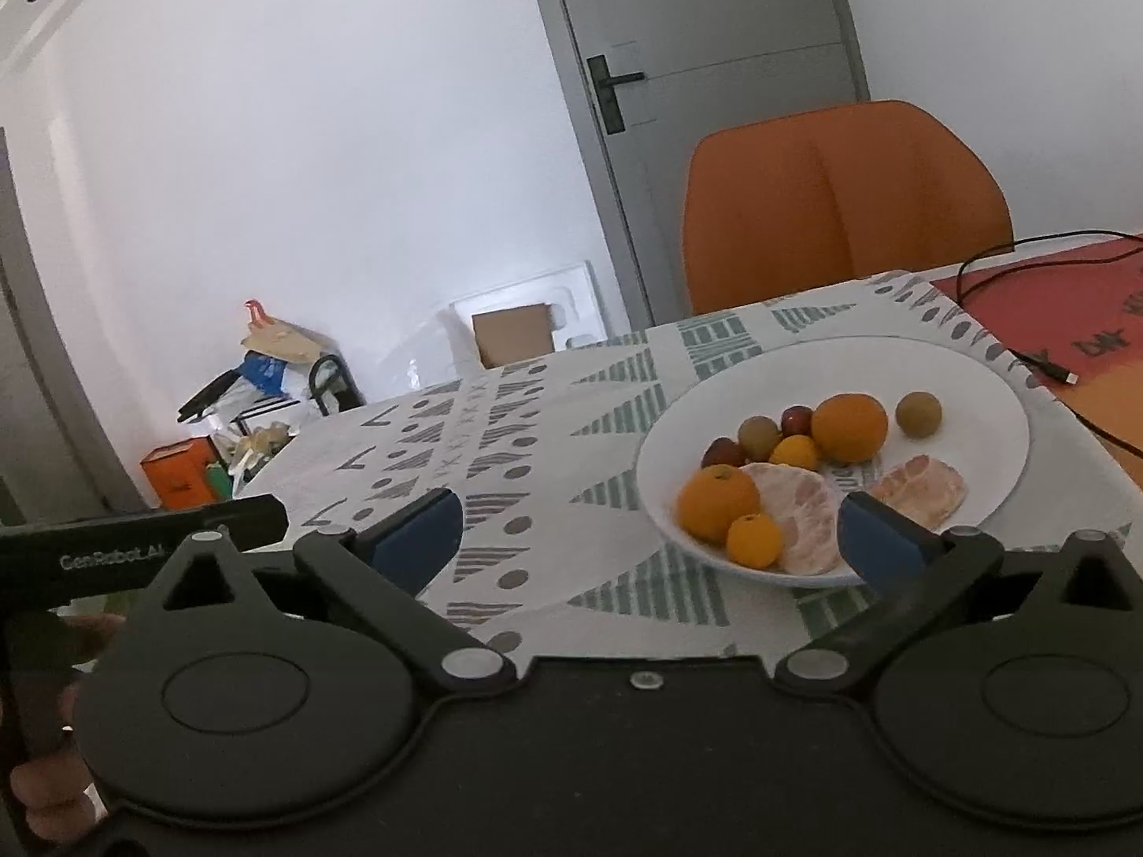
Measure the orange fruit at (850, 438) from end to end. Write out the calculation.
Actual size ≈ 3.7 cm
Endpoints: (850, 394), (850, 463)
Apparent size = 463 − 394 = 69 px
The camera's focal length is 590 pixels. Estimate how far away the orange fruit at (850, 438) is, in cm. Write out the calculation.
Depth = focal length × actual size / apparent size = 590 × 3.7 / 69 = 31.6 cm
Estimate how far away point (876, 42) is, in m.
1.42
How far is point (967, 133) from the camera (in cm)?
113.7
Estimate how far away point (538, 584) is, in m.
0.29
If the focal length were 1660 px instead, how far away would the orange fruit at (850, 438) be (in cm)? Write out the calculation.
Depth = focal length × actual size / apparent size = 1660 × 3.7 / 69 = 89.0 cm
